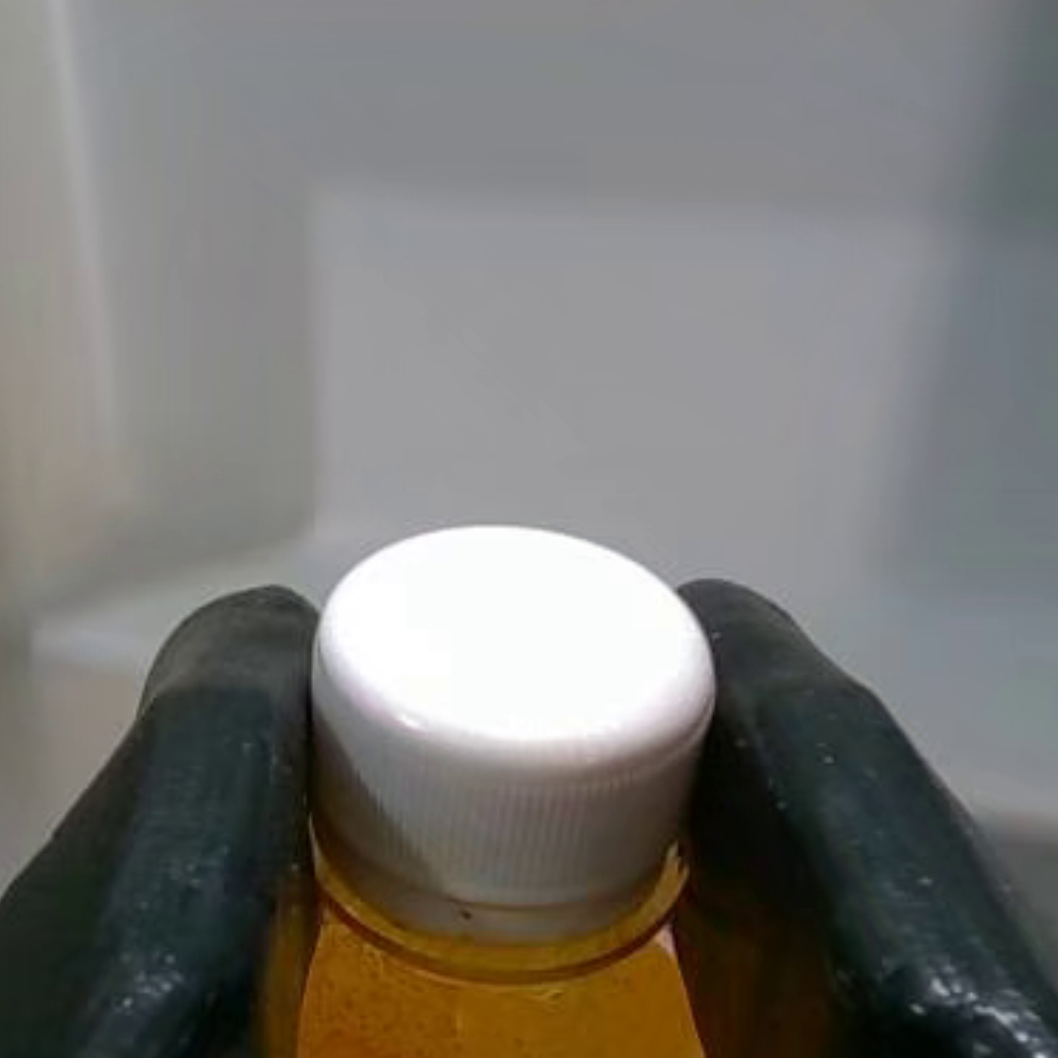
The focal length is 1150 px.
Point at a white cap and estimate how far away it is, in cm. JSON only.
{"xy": [509, 676], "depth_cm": 7.6}
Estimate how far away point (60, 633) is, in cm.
29.9
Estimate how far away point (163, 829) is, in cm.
6.3
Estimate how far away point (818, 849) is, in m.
0.064
